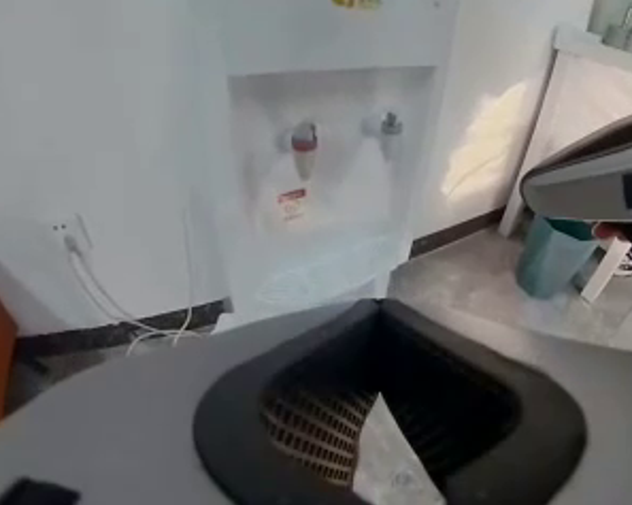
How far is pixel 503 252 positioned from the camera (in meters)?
1.103

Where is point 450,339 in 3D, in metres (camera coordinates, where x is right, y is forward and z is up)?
(0.037, 0.089, -0.026)

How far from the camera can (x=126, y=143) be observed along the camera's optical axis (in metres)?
0.509

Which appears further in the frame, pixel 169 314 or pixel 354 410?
pixel 169 314

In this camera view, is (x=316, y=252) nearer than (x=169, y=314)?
Yes

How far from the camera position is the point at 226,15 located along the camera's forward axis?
0.647ft

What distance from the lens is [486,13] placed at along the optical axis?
545mm

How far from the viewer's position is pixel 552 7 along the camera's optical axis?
58.1 centimetres

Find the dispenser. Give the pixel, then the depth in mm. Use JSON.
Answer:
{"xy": [330, 139], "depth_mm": 356}

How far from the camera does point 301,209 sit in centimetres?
40.6

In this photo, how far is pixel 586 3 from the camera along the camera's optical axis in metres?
0.604

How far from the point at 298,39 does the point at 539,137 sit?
1.034m

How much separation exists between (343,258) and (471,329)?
0.397m

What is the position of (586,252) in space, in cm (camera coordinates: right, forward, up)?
(77.1, 75.9, -5.3)

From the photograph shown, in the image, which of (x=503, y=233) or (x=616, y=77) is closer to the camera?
(x=616, y=77)

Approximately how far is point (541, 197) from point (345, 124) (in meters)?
0.251

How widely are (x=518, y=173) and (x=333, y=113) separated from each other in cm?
104.1

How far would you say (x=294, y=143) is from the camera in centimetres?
28.9
